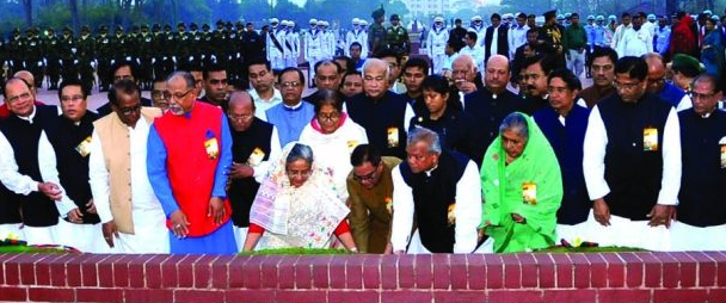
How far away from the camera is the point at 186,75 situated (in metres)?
6.29

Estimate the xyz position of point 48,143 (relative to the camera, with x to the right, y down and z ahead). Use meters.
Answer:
(-2.05, -0.05, 6.62)

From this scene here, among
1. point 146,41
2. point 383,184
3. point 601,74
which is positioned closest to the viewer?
point 383,184

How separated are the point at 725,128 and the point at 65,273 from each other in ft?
14.0

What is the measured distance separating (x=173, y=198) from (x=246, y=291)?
1407mm

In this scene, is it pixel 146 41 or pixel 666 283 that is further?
pixel 146 41

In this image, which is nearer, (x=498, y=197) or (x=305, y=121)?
(x=498, y=197)

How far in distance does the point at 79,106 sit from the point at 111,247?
979mm

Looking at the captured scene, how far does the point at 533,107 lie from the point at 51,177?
344cm

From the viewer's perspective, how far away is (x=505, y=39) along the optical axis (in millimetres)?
26105

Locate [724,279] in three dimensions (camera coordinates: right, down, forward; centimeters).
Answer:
(170, 61, 492)

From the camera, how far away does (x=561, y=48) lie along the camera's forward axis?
913 inches

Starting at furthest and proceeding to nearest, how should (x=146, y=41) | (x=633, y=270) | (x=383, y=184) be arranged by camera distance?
(x=146, y=41) > (x=383, y=184) > (x=633, y=270)

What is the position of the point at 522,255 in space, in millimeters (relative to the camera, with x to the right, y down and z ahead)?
(783, 514, 5092)

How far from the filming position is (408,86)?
7.79 meters

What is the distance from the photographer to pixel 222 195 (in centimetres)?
630

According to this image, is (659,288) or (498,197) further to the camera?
(498,197)

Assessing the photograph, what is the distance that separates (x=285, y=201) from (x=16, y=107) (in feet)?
6.27

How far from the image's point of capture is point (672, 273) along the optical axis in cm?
490

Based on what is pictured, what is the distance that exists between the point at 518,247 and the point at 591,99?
2049 mm

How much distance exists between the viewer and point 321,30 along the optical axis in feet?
98.7

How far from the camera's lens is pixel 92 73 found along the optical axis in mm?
26343

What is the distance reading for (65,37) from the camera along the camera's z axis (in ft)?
86.2
